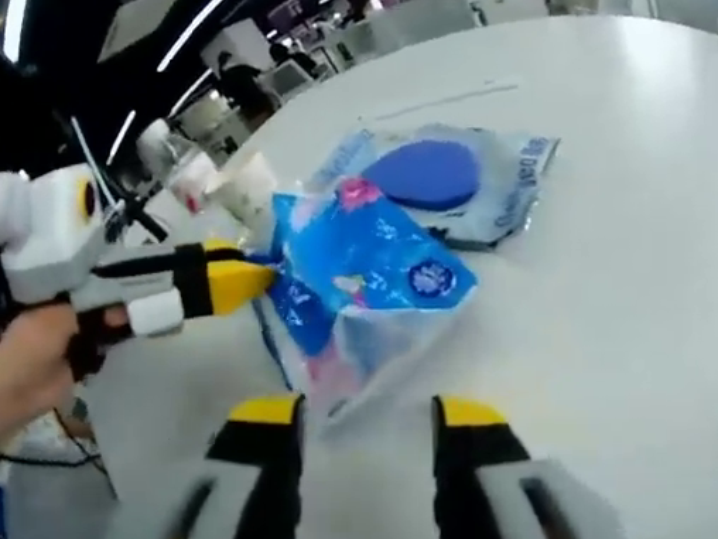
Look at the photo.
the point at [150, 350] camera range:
30 cm
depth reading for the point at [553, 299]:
12 cm
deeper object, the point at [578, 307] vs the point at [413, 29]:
The point at [413, 29]
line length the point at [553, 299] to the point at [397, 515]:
12 cm
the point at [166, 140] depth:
24 cm
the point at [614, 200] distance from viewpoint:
13 cm
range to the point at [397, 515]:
9 cm
